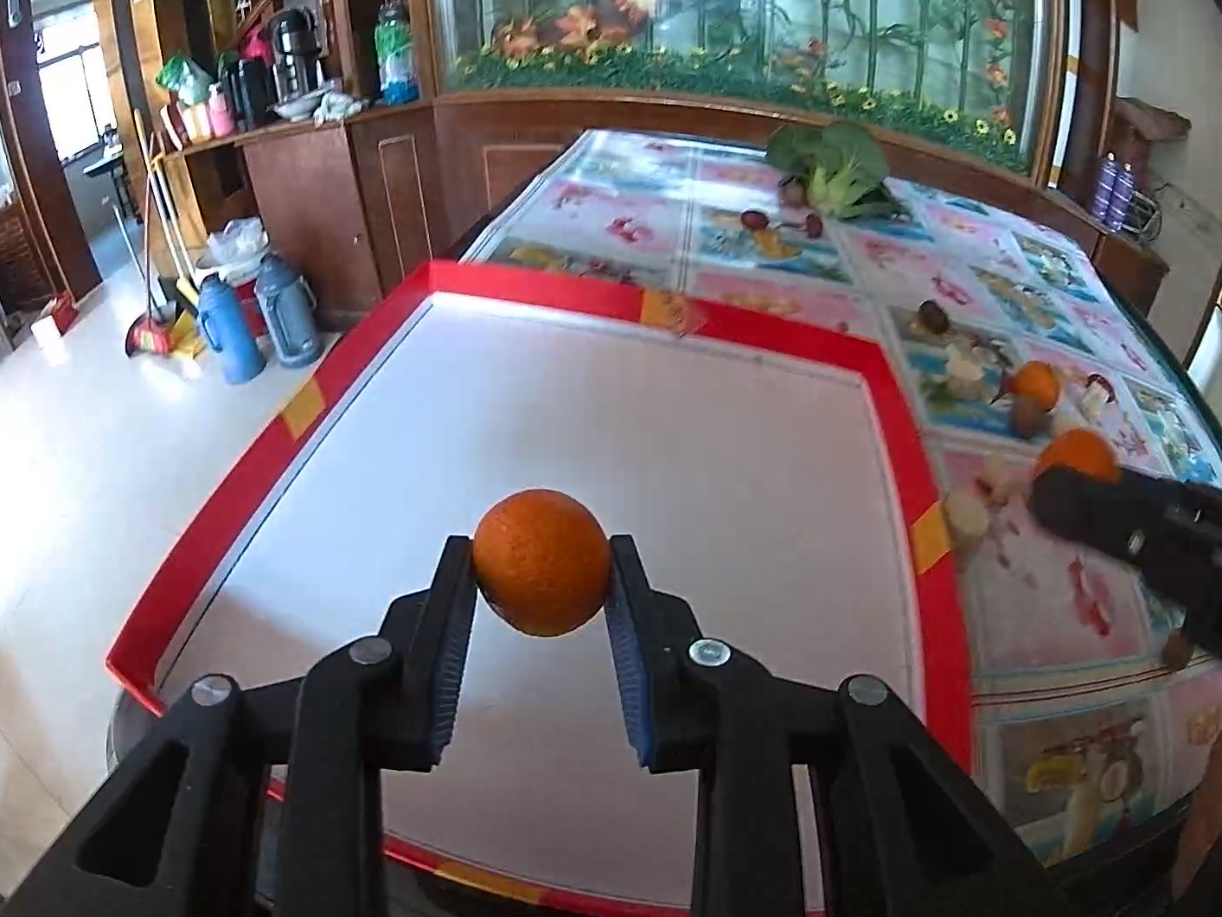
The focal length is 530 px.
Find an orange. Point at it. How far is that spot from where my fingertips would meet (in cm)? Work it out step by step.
Where the fingertips would meet: pixel (534, 557), depth ≈ 13.1 cm
Orange: pixel (539, 545), depth ≈ 10.4 cm
Ahead = object depth − fingertip depth = 10.4 − 13.1 = -2.7 cm
Right of the fingertips ≈ 0.1 cm
Down from the fingertips ≈ -1.0 cm
Straight-line distance = √(ahead² + right² + down²) = √((-2.7)² + 0.1² + (-1.0)²) = 2.9 cm
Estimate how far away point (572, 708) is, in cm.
14.3
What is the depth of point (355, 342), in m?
0.251
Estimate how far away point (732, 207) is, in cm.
46.0
